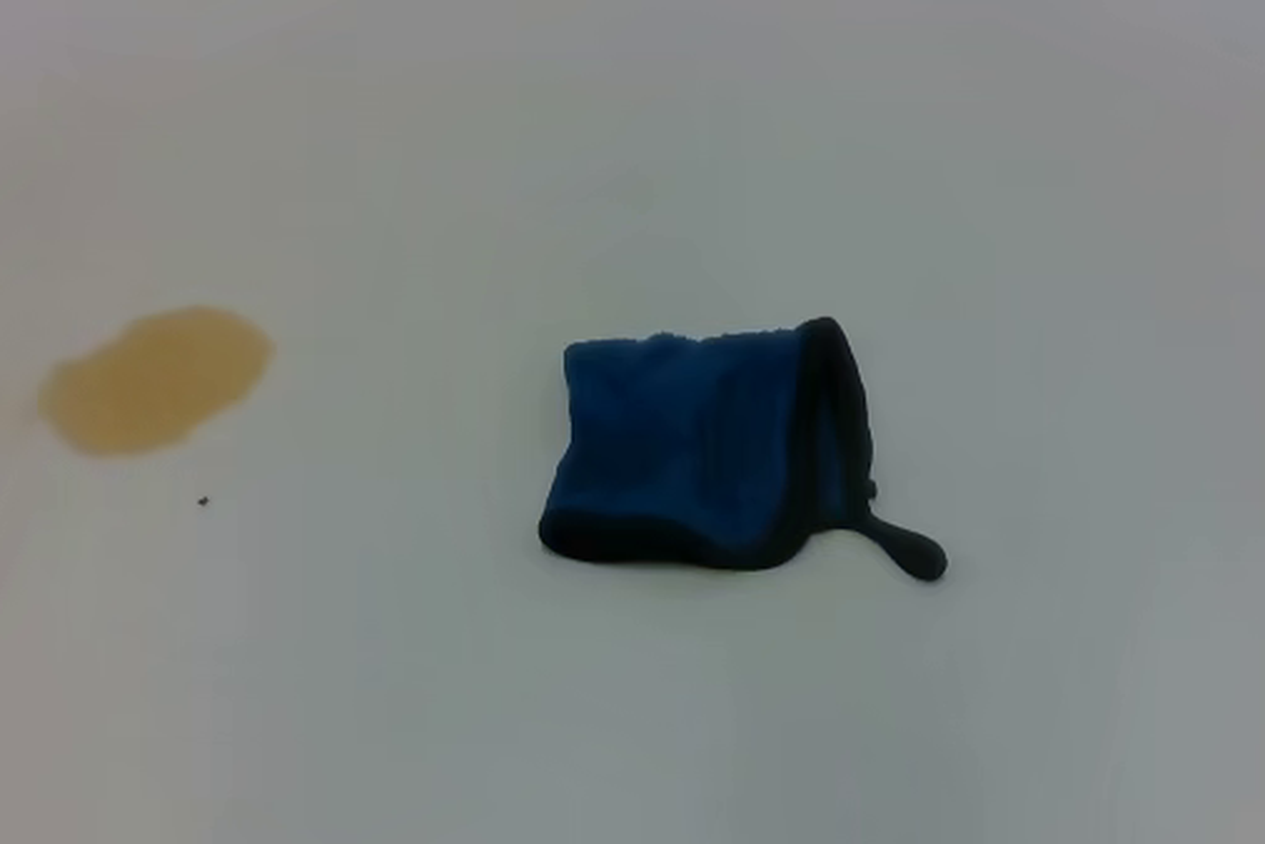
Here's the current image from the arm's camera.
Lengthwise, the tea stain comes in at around 0.090 meters.
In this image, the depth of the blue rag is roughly 0.574 meters.
